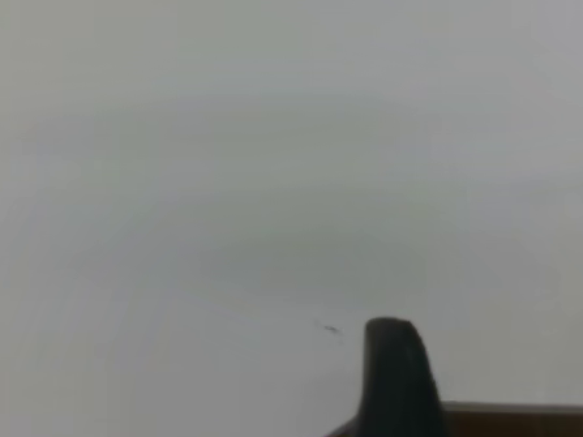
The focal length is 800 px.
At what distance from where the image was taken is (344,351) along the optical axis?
0.385 meters

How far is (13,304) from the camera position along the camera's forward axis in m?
0.402

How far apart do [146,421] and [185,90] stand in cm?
19.1

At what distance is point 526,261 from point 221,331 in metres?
0.156

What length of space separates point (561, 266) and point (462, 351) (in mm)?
69

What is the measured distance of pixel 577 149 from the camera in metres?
0.435

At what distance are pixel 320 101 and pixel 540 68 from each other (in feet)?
0.415

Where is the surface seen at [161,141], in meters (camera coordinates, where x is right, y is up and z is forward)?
(-0.073, 0.043, 0.446)

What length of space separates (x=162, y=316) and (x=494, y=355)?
161mm

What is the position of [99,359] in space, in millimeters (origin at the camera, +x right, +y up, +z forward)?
(-92, -68, 386)

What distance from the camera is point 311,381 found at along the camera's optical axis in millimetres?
377

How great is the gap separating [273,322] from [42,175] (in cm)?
15.6

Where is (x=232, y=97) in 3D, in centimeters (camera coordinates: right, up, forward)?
(-3.4, 7.0, 45.7)

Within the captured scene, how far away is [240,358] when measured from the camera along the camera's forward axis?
0.384 metres

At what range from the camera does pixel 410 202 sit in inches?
16.66

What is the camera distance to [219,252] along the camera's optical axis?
0.413 meters

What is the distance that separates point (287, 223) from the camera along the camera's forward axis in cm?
42.0

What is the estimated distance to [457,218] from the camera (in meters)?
0.418
